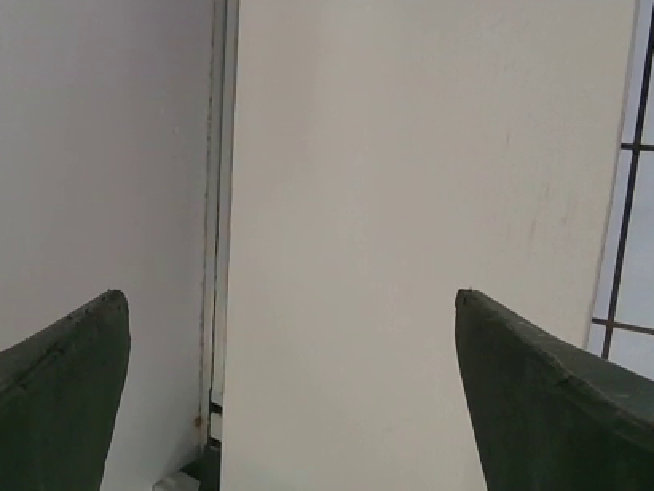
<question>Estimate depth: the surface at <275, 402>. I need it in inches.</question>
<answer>16.7 in</answer>
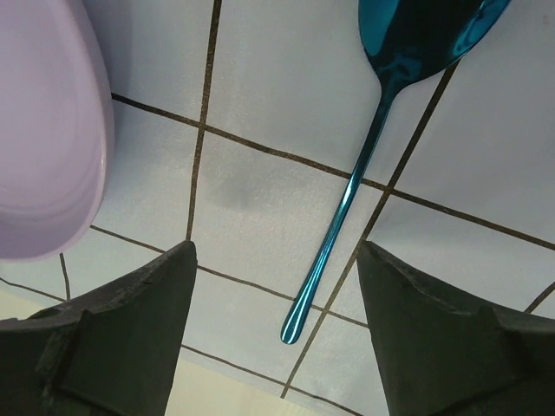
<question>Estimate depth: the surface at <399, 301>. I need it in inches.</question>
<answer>3.9 in</answer>
